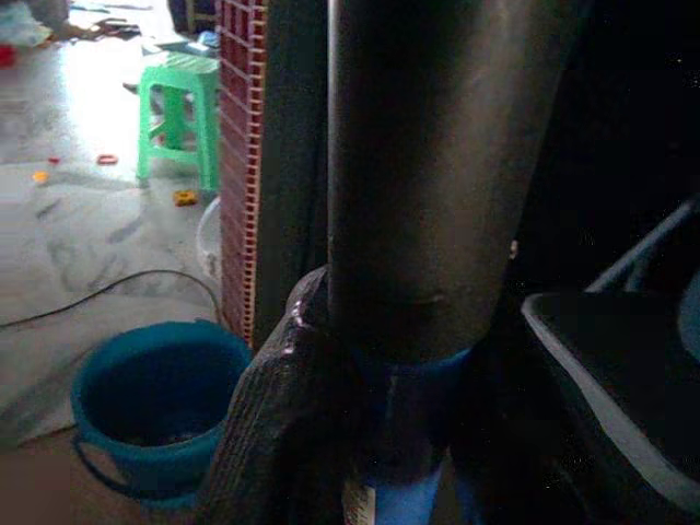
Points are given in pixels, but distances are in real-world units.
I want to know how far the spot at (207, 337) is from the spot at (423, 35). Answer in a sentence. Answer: From the spot at (207, 337) to the spot at (423, 35) it is 80.9 centimeters.
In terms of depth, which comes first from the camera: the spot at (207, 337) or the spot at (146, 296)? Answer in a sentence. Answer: Looking at the spot at (207, 337) and the spot at (146, 296), what sits nearer the lens is the spot at (207, 337).
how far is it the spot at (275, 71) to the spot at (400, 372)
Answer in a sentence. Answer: The vector from the spot at (275, 71) to the spot at (400, 372) has a length of 66.5 centimeters.
